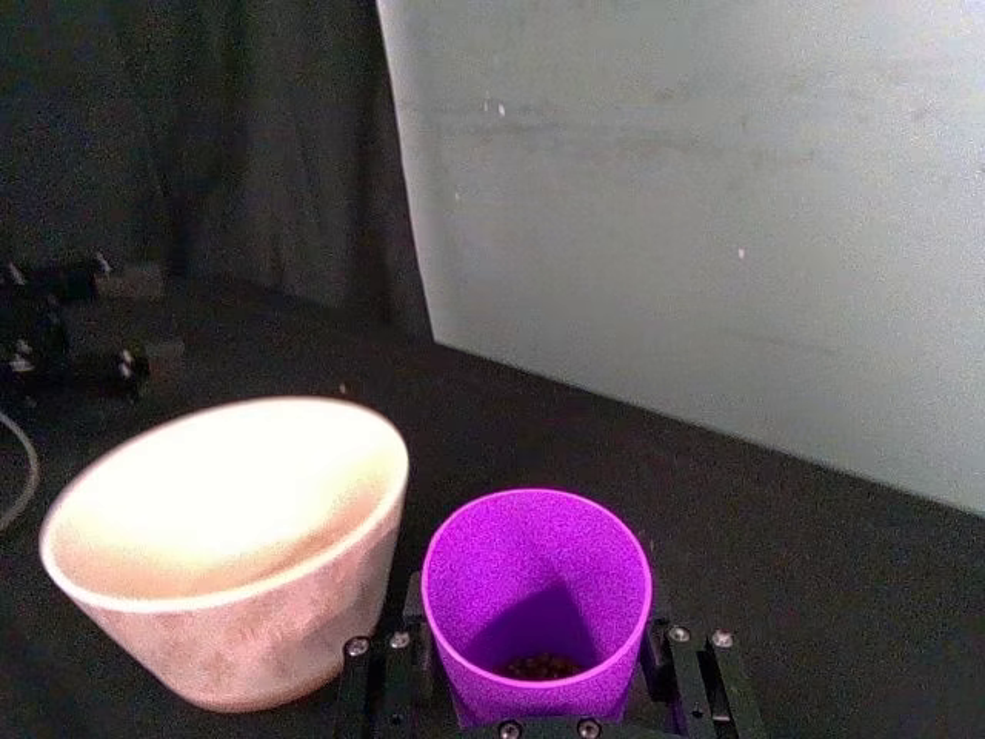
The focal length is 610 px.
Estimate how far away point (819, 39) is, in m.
0.539
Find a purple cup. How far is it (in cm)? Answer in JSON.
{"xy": [531, 570], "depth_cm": 16.7}
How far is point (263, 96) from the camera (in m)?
0.789
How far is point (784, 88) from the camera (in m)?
0.569
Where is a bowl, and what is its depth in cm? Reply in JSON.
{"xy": [227, 542], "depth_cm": 29.4}
